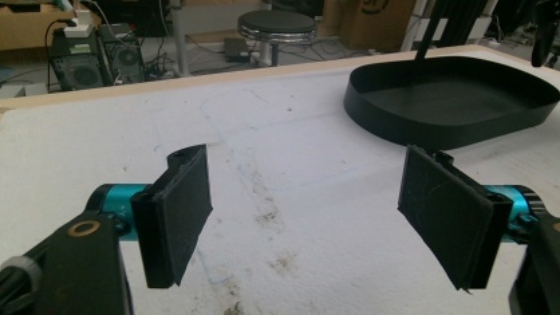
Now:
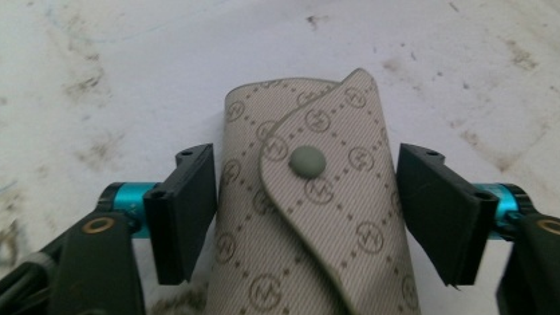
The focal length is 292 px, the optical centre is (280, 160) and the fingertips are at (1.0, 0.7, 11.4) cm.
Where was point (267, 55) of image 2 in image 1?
[380, 211]
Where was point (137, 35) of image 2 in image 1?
[294, 188]
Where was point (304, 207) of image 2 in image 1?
out of view
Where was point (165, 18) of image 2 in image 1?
[310, 178]
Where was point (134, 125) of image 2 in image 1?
[302, 248]
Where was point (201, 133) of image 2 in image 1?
[347, 260]
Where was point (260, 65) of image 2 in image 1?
[376, 217]
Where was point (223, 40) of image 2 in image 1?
[349, 197]
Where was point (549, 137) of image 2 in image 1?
out of view
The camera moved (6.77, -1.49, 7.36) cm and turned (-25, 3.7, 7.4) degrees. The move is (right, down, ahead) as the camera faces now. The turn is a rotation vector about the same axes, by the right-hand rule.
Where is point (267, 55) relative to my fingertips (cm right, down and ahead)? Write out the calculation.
Match in image 1: (380, 211)
Lens distortion: small
Corrected for the turn = (380, 211) rotated by (25, -3.7, -7.4) degrees = (359, 69)
Disparity in x = 359 - 267 = 92 px
Pixels from centre = 359 - 280 = 79 px
Depth = (focal length · move right - pixels from centre · move ahead) / disparity = (292 · 6.77 - 79 · 7.36) / 92 = (1976.84 - 581.44) / 92 = 1395.4 / 92 = 15.2 cm
Right of the camera = (x - centre x) · depth / focal length = (267 - 280) · 15.2 / 292 = -0.7 cm
Down from the camera = (y - centre y) · depth / focal length = (55 - 160) · 15.2 / 292 = -5.5 cm
From the fingertips = (right, down, depth) - fingertips = (-0.7, -5.5, 15.2) - (1.0, 0.7, 11.4) = (-1.7, -6.2, 3.8) cm
Between the fingers? no
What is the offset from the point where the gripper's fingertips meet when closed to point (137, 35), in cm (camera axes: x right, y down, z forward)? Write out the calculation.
Match in image 1: (294, 188)
Lens distortion: small
Corrected for the turn = (294, 188) rotated by (25, -3.7, -7.4) degrees = (270, 56)
Disparity in x = 270 - 137 = 133 px
Pixels from centre = 270 - 280 = -10 px
Depth = (focal length · move right - pixels from centre · move ahead) / disparity = (292 · 6.77 - (-10) · 7.36) / 133 = (1976.84 - (-73.6)) / 133 = 2050.44 / 133 = 15.4 cm
Right of the camera = (x - centre x) · depth / focal length = (137 - 280) · 15.4 / 292 = -7.5 cm
Down from the camera = (y - centre y) · depth / focal length = (35 - 160) · 15.4 / 292 = -6.6 cm
From the fingertips = (right, down, depth) - fingertips = (-7.5, -6.6, 15.4) - (1.0, 0.7, 11.4) = (-8.5, -7.3, 4.0) cm
Between the fingers? no
